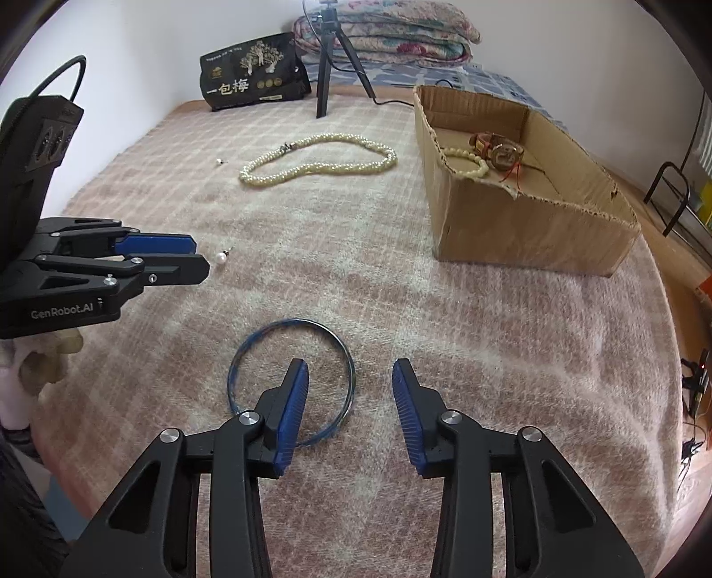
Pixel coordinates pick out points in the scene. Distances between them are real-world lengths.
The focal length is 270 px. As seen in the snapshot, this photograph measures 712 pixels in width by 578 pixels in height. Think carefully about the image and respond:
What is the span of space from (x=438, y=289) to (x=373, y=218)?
74mm

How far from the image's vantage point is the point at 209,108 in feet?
1.538

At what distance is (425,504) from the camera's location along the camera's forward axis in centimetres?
9.4

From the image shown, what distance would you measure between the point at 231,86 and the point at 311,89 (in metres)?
0.167

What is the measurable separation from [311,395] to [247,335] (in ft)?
0.169

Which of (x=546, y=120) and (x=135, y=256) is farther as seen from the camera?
(x=546, y=120)

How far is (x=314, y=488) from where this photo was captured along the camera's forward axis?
102mm

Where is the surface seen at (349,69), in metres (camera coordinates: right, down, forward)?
(-0.001, -0.748, 0.676)

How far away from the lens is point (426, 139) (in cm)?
18.0

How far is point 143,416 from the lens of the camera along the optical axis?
0.388 ft

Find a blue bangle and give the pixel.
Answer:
[351, 382]

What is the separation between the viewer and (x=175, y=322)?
154mm

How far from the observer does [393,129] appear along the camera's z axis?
30.1 centimetres

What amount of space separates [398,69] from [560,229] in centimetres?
94.1

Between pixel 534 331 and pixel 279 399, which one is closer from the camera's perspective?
pixel 279 399

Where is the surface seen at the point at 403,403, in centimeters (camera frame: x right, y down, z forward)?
(2.0, 4.1, 9.8)

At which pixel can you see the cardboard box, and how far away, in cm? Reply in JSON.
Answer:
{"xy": [525, 222], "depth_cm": 12.7}

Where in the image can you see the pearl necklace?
(318, 160)

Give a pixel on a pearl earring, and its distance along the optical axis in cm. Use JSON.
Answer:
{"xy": [220, 258], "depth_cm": 17.9}

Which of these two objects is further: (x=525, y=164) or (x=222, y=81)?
(x=222, y=81)

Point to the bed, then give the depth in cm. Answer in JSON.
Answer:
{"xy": [489, 334], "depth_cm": 14.0}

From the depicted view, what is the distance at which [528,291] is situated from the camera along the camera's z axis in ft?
0.507
